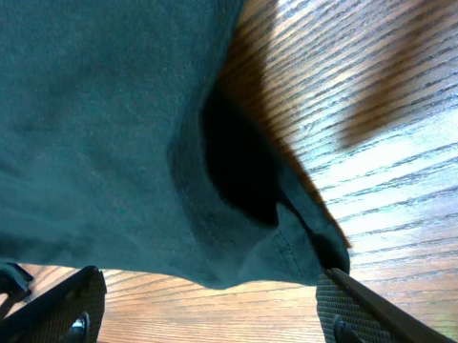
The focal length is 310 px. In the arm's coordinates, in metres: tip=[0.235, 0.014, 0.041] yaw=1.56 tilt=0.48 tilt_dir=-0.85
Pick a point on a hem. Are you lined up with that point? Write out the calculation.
Hem: at (103, 257)
Going straight down, the gripper lands at: (255, 174)
Gap right in the image ≈ -0.109 m
Gap up in the image ≈ -0.125 m
Image right, in the arm's axes = (cos(yaw), sin(yaw)) = (cos(1.56), sin(1.56)) = (0.011, 1.000)
Image up, in the arm's axes = (-sin(yaw), cos(yaw)) = (-1.000, 0.011)
Move = gap right × image right + gap up × image up = -0.109 × (0.011, 1.000) + (-0.125) × (-1.000, 0.011) = (0.124, -0.110) m
Target = tip + move = (0.235, 0.014) + (0.124, -0.110) = (0.359, -0.096) m
Length of the move = √(0.124² + (-0.110)²) = 0.166 m
Lined up (within 0.02 m)? 0.166 ≥ 0.02, so no
